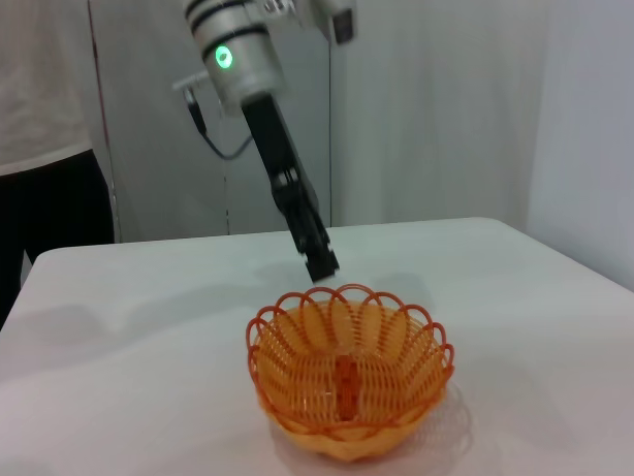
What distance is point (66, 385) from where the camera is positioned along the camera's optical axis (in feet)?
1.49

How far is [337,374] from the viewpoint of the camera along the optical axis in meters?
0.45

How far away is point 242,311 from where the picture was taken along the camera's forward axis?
575 mm

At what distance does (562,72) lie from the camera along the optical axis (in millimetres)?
760

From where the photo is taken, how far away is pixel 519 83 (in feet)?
3.52

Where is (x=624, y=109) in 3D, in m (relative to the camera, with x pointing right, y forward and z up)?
(0.325, 0.667, 0.136)

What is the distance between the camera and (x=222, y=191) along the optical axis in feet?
6.42

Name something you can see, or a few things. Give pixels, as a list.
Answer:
- person (26, 106)

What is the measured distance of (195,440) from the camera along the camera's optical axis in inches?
15.61

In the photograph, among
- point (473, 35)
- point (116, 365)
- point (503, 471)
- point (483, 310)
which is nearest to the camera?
point (503, 471)

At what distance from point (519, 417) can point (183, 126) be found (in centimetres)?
158.8

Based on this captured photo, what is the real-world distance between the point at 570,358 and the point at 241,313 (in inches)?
11.17

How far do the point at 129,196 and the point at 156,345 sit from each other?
144.2cm

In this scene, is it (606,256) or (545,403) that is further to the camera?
(606,256)

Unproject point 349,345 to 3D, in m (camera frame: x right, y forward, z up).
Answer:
(0.025, 0.483, -0.083)

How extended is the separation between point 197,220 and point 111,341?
1466 millimetres

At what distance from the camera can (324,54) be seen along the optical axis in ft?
6.35

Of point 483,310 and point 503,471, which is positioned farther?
point 483,310
